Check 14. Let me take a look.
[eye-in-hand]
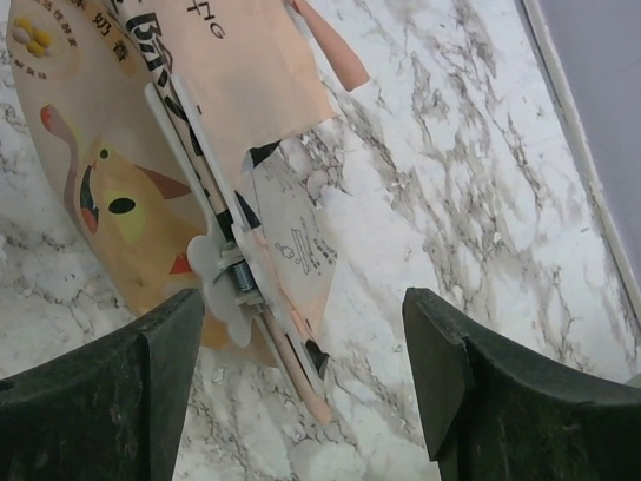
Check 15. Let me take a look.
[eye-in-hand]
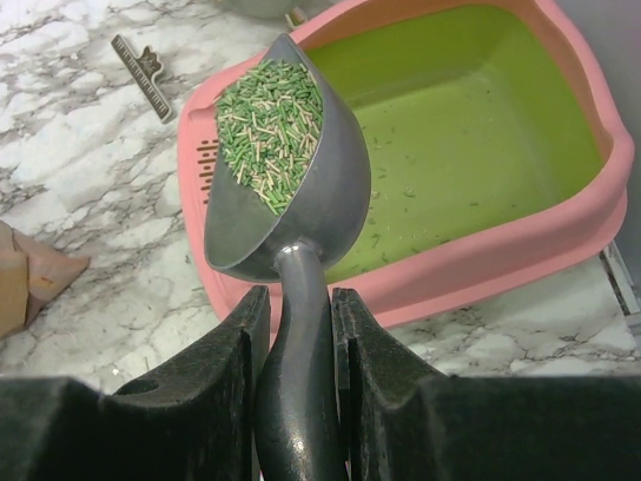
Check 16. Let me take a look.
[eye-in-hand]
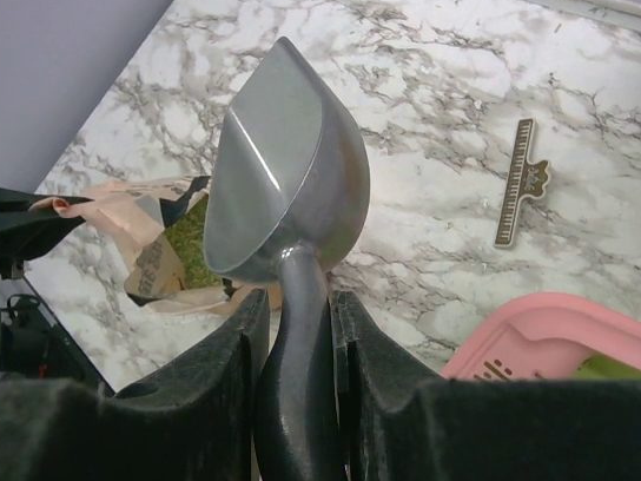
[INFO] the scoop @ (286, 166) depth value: 6.2 in
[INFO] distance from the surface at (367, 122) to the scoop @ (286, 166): 17.8 in
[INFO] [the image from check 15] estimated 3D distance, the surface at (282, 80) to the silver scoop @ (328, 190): 3.7 in
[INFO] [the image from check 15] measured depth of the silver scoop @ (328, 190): 5.8 in
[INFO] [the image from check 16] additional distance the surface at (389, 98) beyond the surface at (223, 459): 20.1 in
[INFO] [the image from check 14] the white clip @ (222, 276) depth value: 6.6 in
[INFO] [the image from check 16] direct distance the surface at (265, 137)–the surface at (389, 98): 17.6 in
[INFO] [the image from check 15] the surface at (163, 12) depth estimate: 23.5 in
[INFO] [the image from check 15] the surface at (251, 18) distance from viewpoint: 22.6 in
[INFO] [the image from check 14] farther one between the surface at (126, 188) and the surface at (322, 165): The surface at (322, 165)
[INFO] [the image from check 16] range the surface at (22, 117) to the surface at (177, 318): 18.2 in
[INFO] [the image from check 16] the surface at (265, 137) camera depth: 6.9 in
